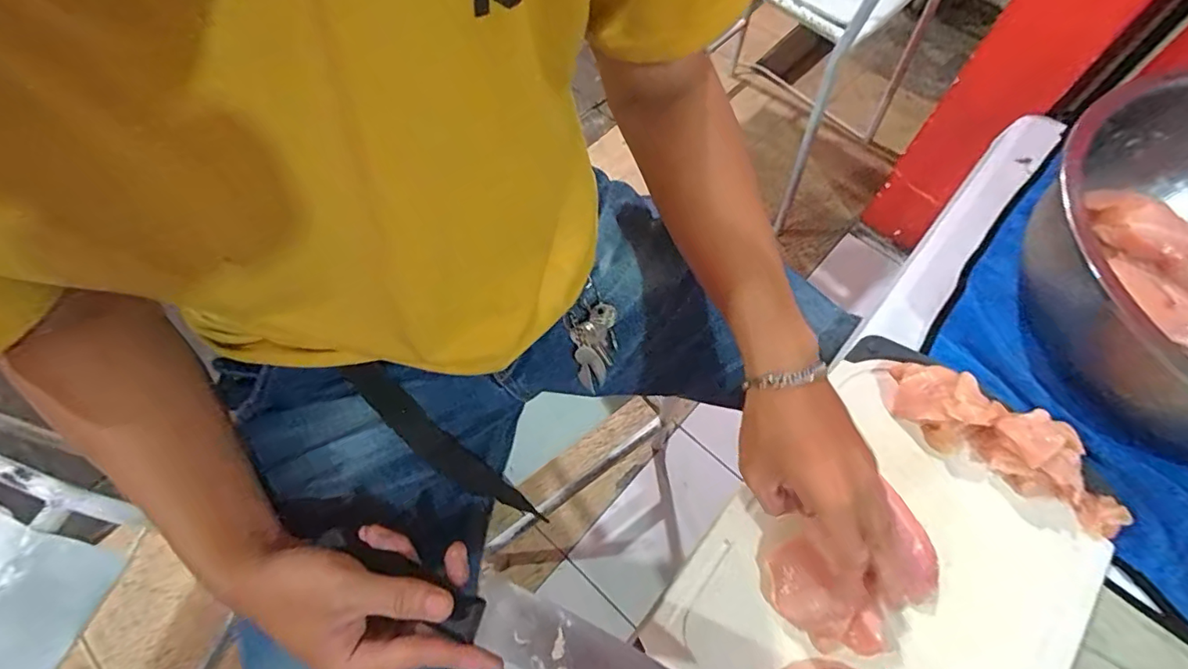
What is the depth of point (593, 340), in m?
0.458
